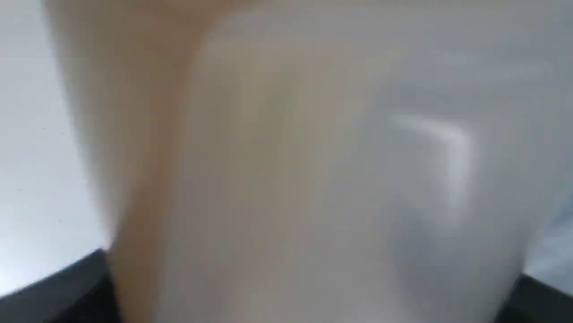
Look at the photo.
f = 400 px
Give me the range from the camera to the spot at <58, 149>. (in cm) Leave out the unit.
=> 27.0
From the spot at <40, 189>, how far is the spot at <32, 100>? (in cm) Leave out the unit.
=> 7.4
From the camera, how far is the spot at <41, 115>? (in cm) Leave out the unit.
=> 24.3
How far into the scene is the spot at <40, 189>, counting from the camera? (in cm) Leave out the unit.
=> 27.6
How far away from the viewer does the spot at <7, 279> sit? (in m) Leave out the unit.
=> 0.295
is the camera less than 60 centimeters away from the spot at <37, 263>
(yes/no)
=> Yes
